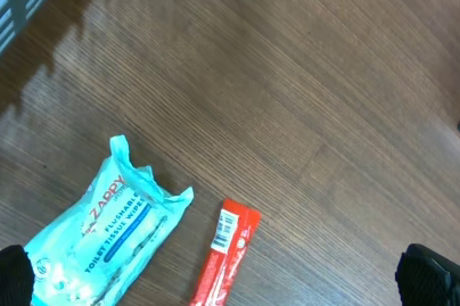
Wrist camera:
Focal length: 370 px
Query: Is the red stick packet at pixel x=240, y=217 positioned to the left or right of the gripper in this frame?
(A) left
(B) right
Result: (B) right
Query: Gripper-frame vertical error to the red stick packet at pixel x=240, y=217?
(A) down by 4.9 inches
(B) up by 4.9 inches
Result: (A) down by 4.9 inches
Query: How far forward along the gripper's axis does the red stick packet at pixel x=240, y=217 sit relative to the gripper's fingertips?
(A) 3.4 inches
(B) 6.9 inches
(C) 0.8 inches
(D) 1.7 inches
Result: (B) 6.9 inches
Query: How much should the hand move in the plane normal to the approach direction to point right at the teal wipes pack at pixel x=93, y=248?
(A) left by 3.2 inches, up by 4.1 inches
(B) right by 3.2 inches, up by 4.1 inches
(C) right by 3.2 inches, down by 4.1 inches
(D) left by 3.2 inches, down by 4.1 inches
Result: (D) left by 3.2 inches, down by 4.1 inches
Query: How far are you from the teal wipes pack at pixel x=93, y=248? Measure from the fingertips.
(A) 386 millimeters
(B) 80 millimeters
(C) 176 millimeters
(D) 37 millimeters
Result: (C) 176 millimeters
